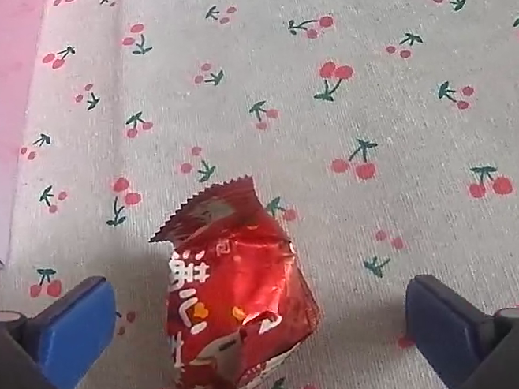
Query: I want a half-size crop that includes the part of the floral cloth at [358, 31]. Which half do I discard, left or right? Answer in JSON.
Result: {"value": "left"}
Query: Would cropping away the left half of this picture keep the part of the floral cloth at [358, 31] in view? Answer in JSON.
Result: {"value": "yes"}
